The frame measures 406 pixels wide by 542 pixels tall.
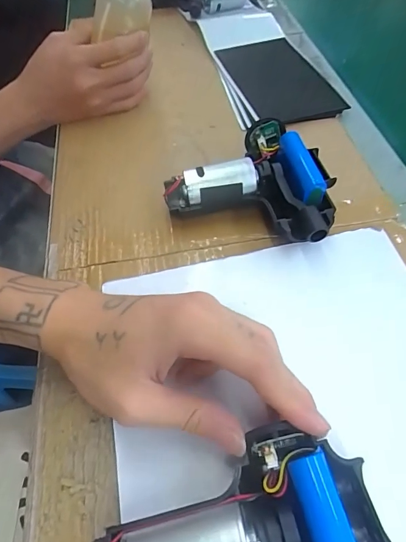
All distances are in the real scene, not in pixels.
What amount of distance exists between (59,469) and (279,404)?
137 millimetres

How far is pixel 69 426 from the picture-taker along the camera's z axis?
0.23 meters

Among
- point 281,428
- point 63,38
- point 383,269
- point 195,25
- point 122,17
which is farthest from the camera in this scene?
point 195,25

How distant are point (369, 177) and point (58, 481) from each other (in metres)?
0.36

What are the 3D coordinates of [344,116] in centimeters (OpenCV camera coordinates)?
(15.4, -16.7, 39.8)

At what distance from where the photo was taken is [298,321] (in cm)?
30.4

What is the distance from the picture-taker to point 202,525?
17.2 cm

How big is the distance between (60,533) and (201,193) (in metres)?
0.24

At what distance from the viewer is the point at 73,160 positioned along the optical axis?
1.208 ft

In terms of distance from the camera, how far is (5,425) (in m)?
0.32

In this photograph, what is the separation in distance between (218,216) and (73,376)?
175 millimetres

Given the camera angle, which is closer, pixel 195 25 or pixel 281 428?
pixel 281 428

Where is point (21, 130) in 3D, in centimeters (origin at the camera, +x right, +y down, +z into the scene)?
(-19.7, -15.2, 39.7)

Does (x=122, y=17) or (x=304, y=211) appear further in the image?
(x=122, y=17)

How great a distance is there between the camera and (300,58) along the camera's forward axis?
469 mm

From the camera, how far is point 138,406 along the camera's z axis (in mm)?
189

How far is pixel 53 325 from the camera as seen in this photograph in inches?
8.16

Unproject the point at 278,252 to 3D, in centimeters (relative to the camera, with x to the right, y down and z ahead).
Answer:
(6.1, -1.5, 29.6)

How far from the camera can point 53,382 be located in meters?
0.25

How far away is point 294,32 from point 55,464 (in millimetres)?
587

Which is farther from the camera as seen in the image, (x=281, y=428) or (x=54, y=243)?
(x=54, y=243)

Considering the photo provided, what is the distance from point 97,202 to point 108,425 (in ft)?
0.65

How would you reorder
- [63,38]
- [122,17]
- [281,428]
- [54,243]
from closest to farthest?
[281,428]
[54,243]
[63,38]
[122,17]
